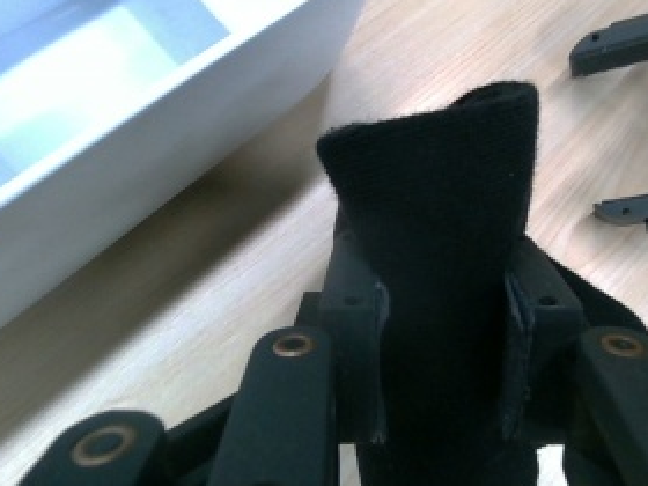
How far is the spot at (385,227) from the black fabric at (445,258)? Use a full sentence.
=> In the real scene, the spot at (385,227) and the black fabric at (445,258) are separated by 1.1 cm, point to point.
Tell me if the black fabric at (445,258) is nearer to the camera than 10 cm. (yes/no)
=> Yes
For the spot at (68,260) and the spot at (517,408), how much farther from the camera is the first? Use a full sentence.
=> Seen from the camera, the spot at (68,260) lies further off than the spot at (517,408) by about 5.9 cm.
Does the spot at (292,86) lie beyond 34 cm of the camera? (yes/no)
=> No
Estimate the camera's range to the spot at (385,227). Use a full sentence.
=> The spot at (385,227) lies at roughly 7.9 cm from the camera.
